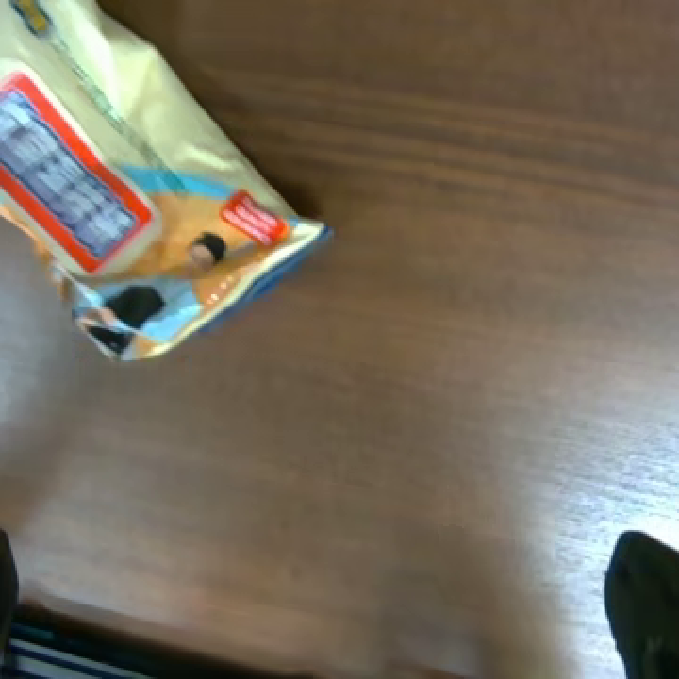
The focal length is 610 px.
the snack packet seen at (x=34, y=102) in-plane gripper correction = left 121 mm, then up 54 mm
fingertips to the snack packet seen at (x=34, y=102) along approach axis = 213 mm
